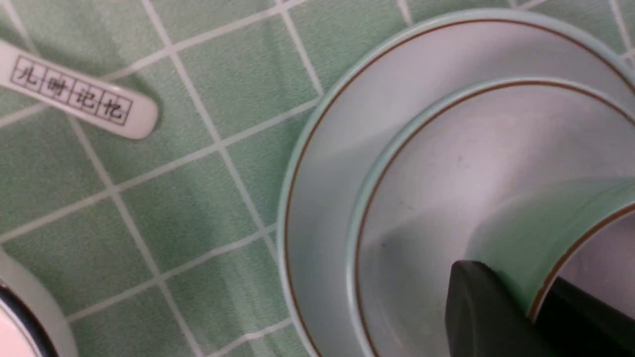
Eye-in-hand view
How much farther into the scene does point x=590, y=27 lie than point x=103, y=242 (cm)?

2.9

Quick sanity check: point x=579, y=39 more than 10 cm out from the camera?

yes

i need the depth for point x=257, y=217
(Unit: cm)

18.1

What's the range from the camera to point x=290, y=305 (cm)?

17.2

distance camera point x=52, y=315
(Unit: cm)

16.7

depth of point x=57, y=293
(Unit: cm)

17.3

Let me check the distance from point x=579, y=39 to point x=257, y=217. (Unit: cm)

15.1

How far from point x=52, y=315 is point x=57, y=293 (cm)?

0.9

